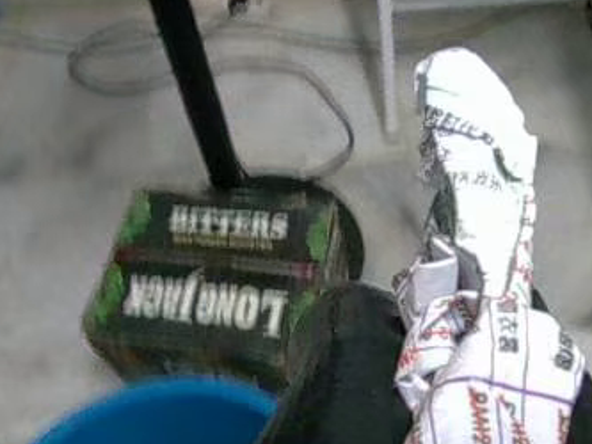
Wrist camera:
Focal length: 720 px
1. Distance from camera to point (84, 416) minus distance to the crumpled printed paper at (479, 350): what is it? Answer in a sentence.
It's 0.493 meters deeper.
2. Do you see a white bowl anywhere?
nope
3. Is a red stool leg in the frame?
nope
